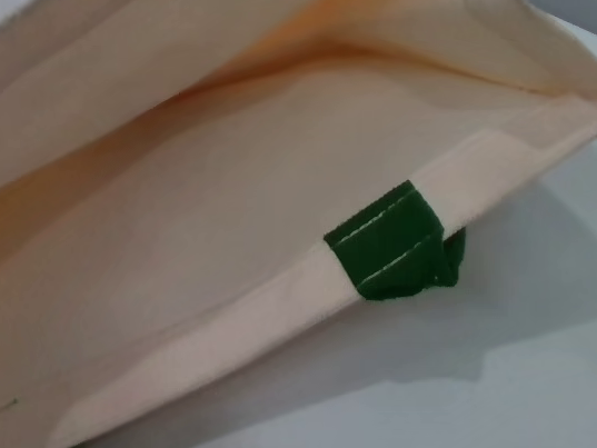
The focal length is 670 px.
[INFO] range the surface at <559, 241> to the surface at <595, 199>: 3.3 cm
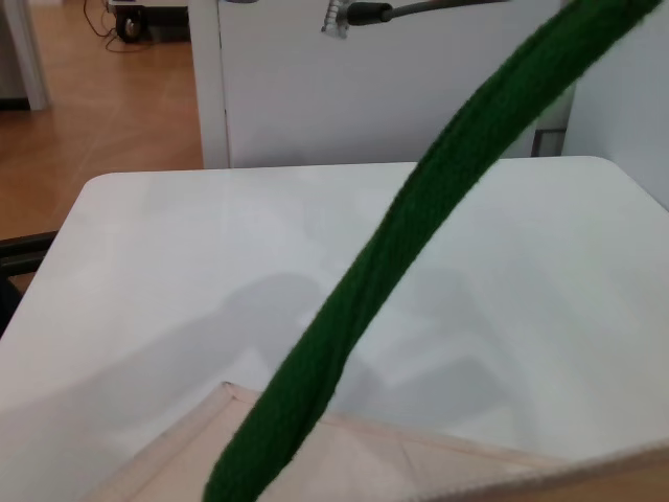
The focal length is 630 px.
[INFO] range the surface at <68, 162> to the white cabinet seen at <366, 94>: 183.7 cm
